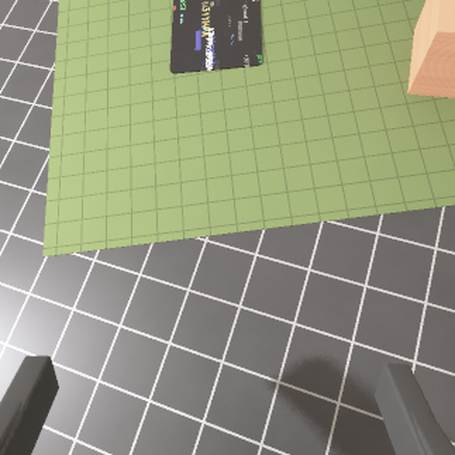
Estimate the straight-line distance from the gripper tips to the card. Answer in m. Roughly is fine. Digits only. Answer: 0.21
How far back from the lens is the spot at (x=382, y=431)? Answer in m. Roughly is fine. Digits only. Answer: 0.17
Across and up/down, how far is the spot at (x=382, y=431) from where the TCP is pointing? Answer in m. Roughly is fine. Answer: 0.07 to the right and 0.05 down
